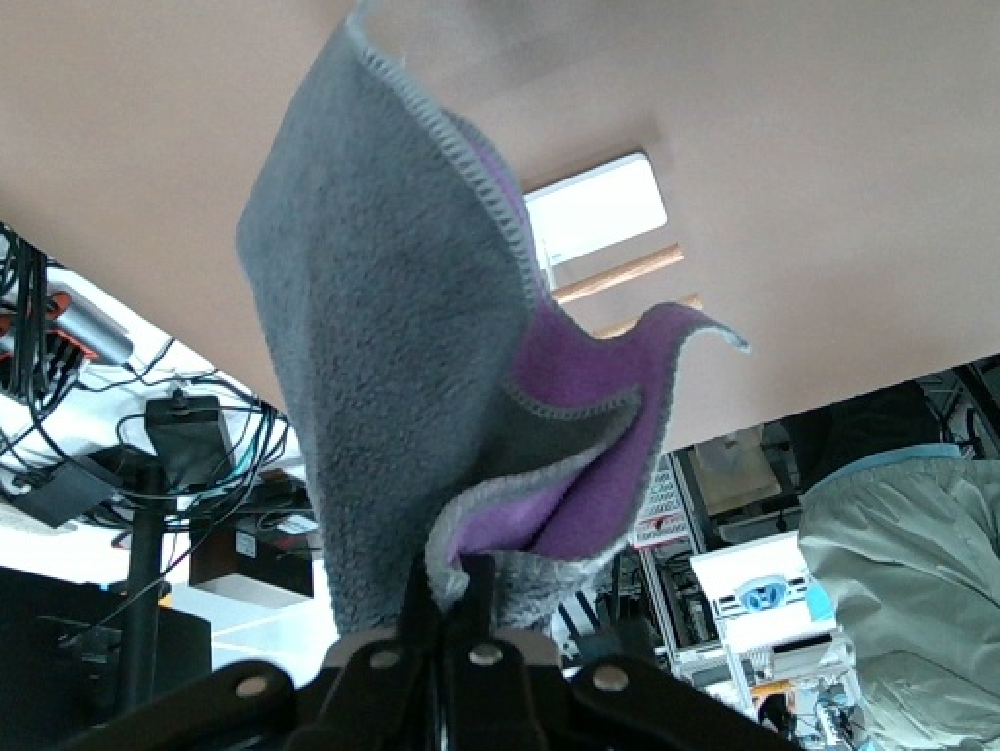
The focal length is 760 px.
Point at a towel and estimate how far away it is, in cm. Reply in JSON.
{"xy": [384, 352], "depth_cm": 16.6}
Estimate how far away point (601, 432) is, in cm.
17.2
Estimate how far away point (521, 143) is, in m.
0.61
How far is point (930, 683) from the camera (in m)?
1.33
